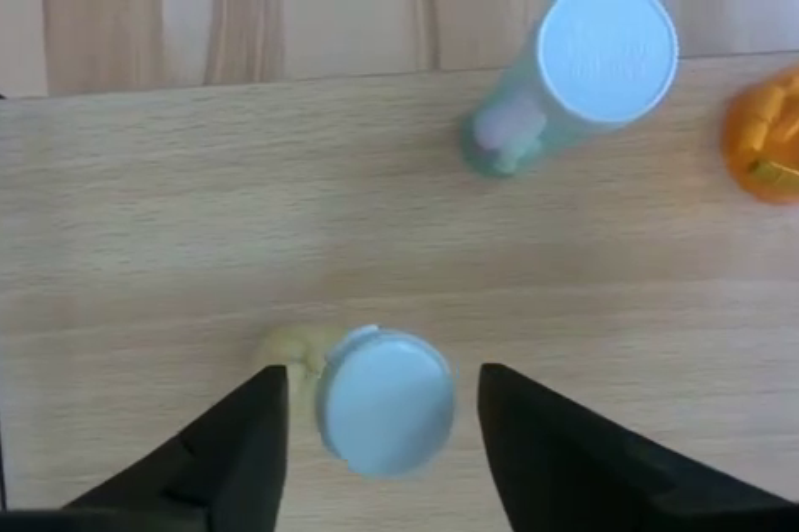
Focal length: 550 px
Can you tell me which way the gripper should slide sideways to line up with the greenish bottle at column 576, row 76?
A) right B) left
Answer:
A
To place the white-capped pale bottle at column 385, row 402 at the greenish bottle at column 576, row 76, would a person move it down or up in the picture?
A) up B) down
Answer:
A
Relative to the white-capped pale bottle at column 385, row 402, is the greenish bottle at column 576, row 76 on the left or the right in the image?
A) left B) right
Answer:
B
